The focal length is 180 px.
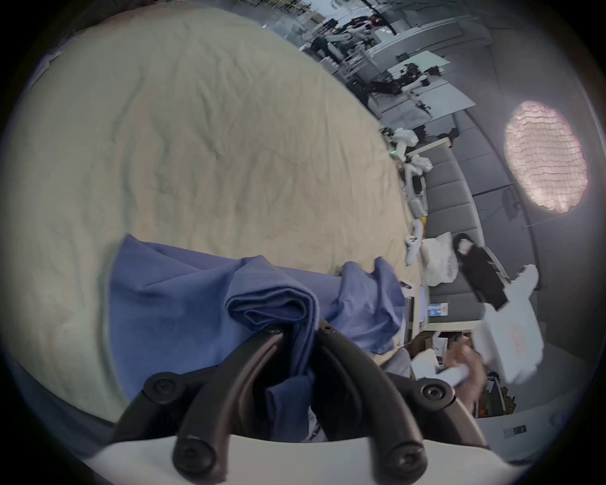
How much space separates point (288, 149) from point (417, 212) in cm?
74.0

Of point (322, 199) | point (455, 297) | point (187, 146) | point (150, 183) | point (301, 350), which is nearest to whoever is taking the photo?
point (301, 350)

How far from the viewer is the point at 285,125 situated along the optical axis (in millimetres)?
281

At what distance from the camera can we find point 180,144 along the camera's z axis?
15.2 centimetres

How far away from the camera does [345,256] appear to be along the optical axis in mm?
312

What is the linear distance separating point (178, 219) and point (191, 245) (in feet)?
0.095

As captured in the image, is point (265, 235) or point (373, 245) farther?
point (373, 245)

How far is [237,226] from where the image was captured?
0.616 feet

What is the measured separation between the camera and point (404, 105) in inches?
86.96

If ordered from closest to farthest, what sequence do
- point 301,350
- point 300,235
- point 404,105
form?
point 301,350
point 300,235
point 404,105

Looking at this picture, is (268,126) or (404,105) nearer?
(268,126)

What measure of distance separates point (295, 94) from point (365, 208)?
1.072 ft

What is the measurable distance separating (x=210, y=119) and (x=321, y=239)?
0.795ft

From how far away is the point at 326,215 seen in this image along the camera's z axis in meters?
0.299

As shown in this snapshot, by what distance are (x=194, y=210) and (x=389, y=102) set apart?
13.190 feet

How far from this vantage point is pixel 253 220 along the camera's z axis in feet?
0.668

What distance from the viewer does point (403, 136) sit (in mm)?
744

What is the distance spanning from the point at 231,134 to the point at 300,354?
0.258 metres

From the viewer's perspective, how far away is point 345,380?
0.180ft

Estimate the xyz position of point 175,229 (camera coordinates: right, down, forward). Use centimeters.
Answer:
(-12.2, -1.3, 14.2)

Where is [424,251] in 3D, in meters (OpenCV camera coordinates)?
(0.590, 0.039, 0.749)

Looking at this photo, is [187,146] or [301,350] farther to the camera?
[187,146]

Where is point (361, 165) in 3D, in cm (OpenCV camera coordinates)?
(16.6, -22.0, 46.3)
